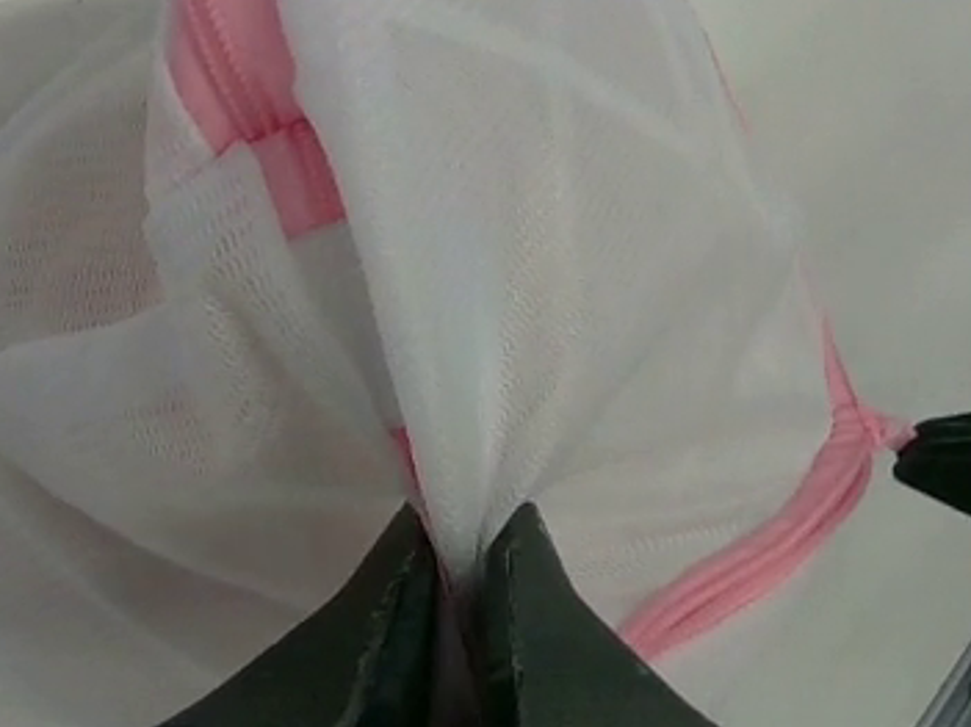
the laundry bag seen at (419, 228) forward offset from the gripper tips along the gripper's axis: 0.8 inches
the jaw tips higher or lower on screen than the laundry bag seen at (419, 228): Lower
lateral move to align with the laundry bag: Left: 0.3 inches
